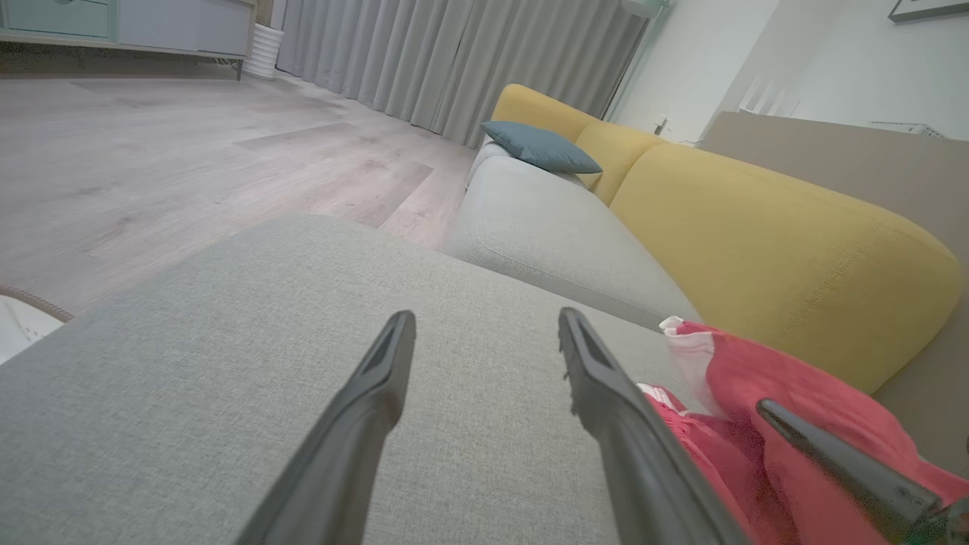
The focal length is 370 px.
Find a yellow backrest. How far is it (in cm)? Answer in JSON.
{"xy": [757, 242], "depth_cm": 78.0}
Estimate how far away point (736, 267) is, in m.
0.810
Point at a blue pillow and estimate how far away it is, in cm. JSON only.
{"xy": [541, 148], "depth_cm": 168.7}
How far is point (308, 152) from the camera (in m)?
1.756
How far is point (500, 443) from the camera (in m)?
0.255
